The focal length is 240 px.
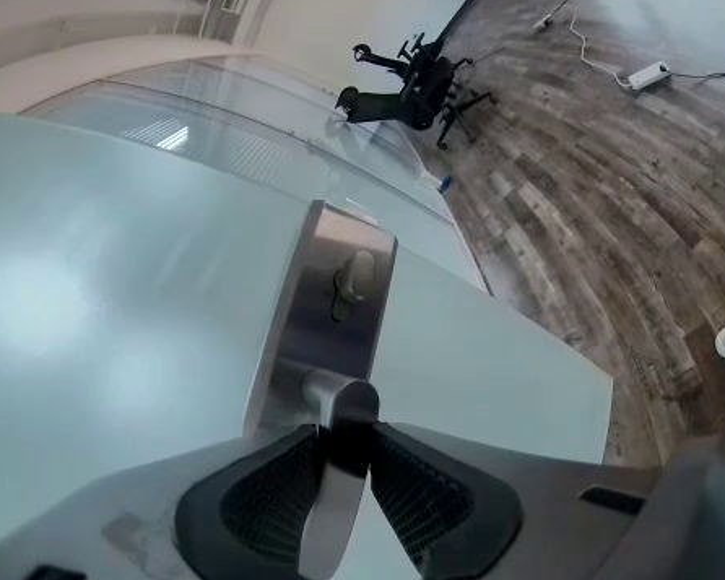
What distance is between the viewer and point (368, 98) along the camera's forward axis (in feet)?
6.356

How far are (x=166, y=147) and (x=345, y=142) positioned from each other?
1.186m

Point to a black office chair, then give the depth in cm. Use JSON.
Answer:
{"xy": [413, 86], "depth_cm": 157.7}

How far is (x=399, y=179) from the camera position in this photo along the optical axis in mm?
1635

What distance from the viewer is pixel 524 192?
1.234 metres

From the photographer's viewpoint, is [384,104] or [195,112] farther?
[384,104]

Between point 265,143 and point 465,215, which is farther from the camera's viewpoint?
point 465,215

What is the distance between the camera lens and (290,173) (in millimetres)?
948

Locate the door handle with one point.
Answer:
(325,502)

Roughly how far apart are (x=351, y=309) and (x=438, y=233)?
1.364 metres

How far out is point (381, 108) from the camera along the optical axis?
188.2 centimetres

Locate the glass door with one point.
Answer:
(59, 315)

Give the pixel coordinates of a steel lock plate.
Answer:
(329, 298)

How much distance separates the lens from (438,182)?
193.6 cm

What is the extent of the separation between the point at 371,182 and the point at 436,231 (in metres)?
0.460

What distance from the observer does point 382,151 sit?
1.905 m

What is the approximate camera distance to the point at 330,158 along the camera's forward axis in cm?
125.8

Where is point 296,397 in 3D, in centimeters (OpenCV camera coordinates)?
(-3.7, 6.1, 12.8)

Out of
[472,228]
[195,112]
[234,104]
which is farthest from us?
[472,228]

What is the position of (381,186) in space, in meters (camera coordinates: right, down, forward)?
(0.113, -0.598, 1.368)

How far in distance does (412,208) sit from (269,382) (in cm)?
142.9
